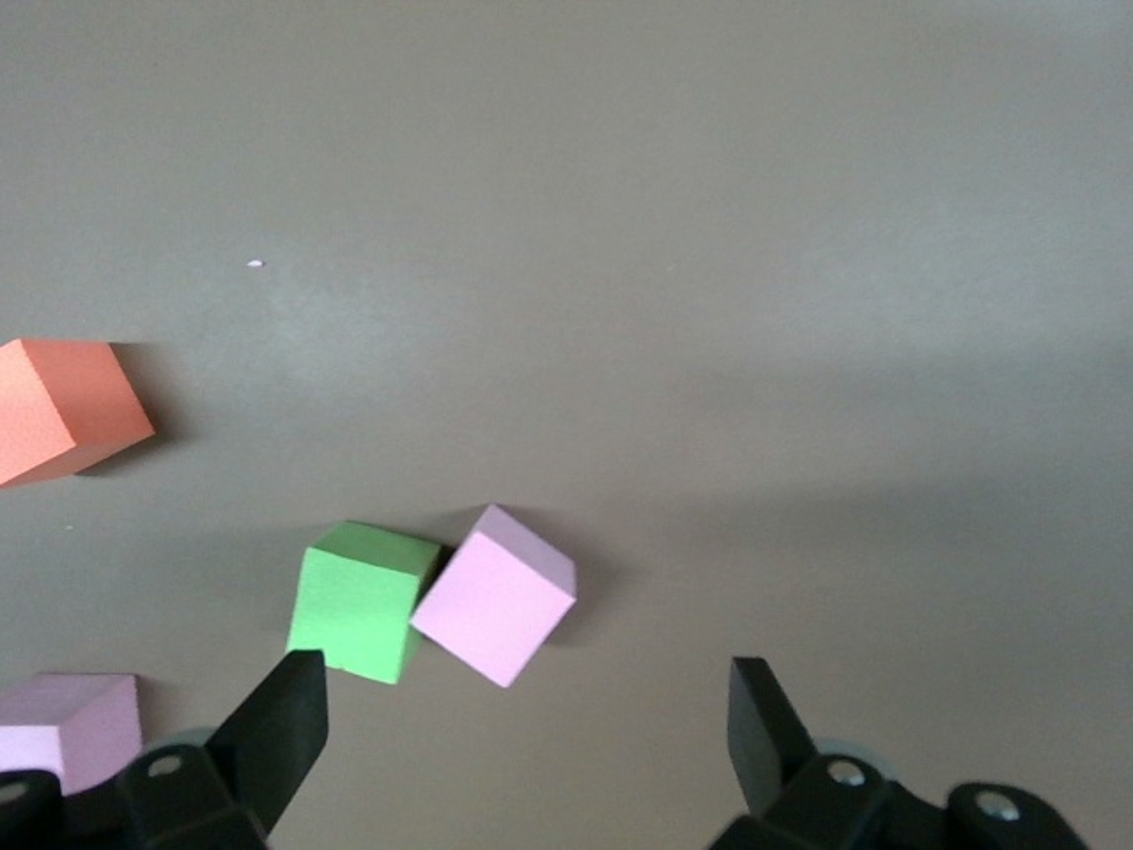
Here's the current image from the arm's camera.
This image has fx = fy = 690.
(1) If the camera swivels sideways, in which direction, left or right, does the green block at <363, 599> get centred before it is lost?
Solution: left
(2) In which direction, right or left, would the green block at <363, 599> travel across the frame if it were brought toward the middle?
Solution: right
